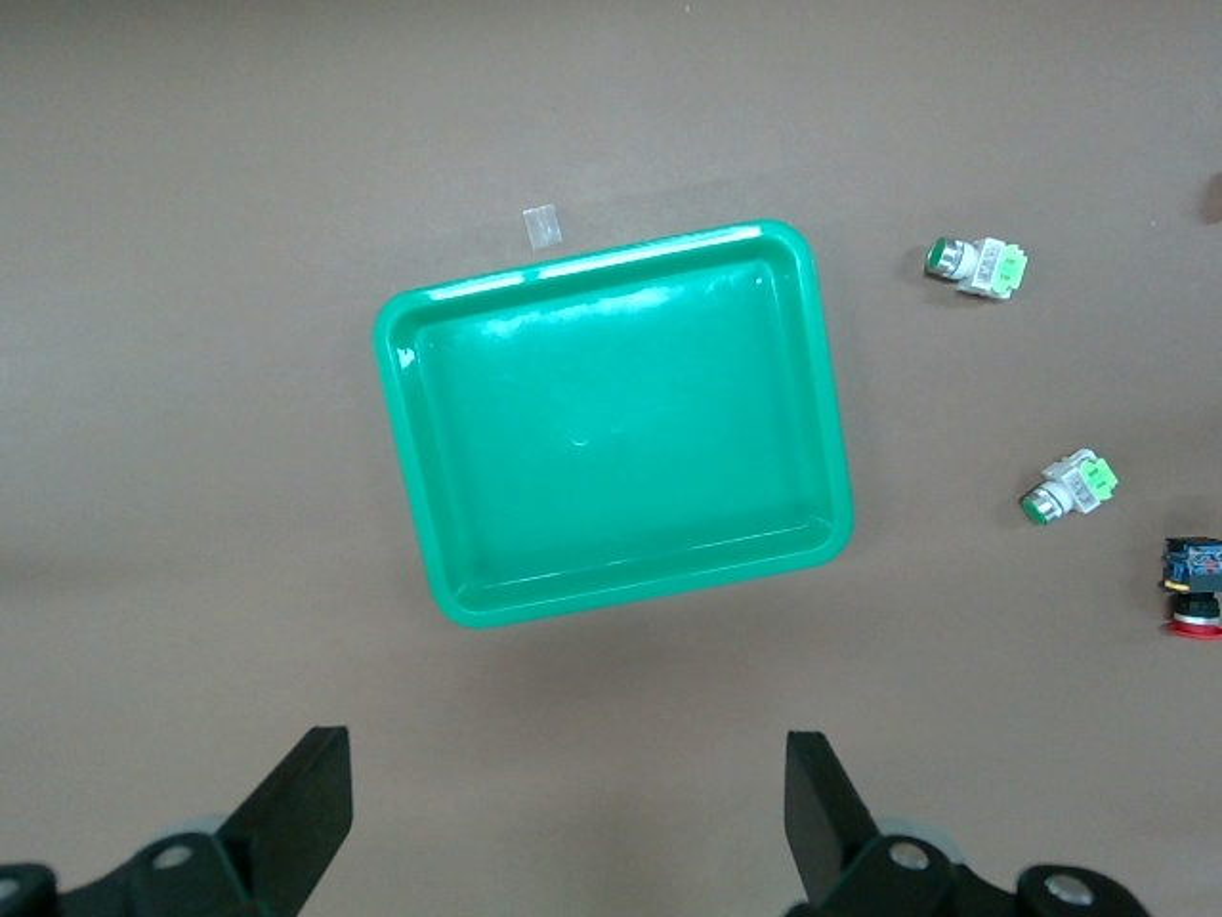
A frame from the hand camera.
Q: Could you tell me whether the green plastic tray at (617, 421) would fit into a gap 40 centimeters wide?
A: Yes
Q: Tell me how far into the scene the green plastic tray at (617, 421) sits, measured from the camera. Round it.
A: Roughly 24 inches.
